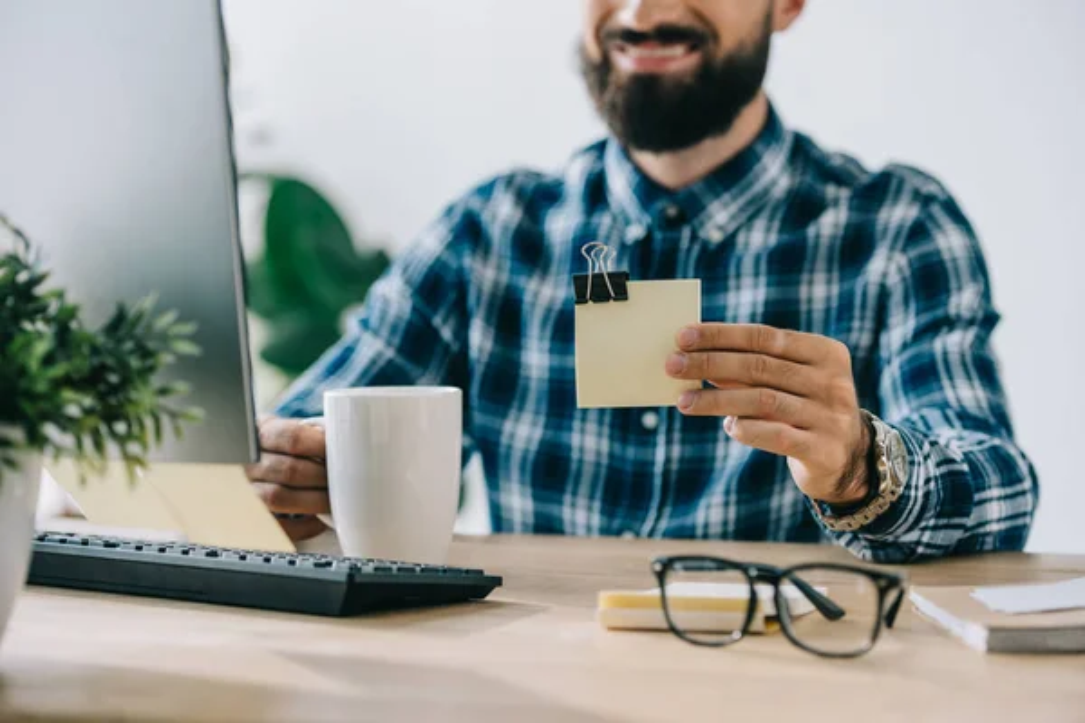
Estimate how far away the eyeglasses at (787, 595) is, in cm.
72.0
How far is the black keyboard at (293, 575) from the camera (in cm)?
81.7
